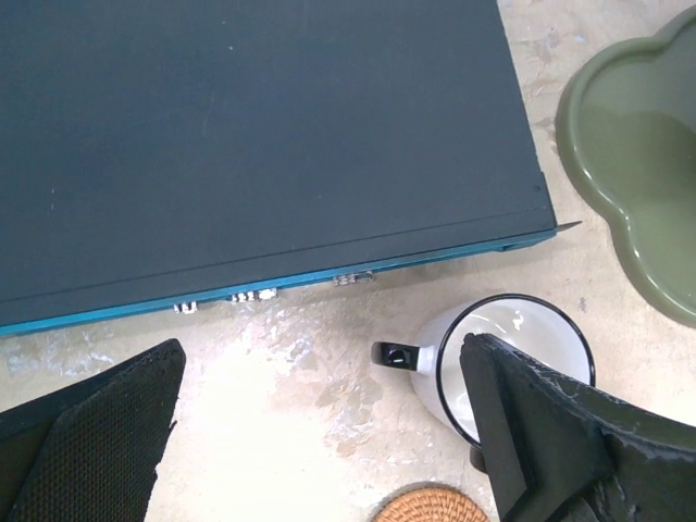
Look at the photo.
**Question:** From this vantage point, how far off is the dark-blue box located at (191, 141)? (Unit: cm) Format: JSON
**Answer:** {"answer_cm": 31.3}

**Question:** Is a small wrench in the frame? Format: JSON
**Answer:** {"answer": false}

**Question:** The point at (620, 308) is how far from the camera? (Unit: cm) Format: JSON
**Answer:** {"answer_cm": 35.7}

